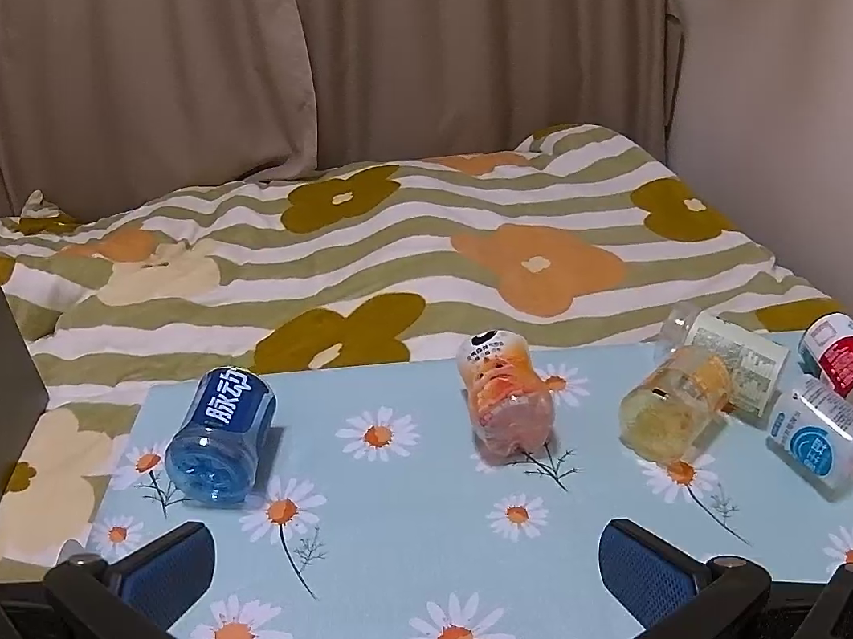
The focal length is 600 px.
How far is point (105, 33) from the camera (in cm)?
115.5
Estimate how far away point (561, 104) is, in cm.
151.9
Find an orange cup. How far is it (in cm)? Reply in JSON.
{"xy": [502, 399], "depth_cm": 40.3}
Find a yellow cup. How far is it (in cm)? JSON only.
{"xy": [675, 403], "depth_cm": 38.2}
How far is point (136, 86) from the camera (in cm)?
125.8
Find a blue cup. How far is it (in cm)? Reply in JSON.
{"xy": [222, 435], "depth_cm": 39.2}
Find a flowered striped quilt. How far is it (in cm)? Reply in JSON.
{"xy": [418, 251], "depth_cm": 97.1}
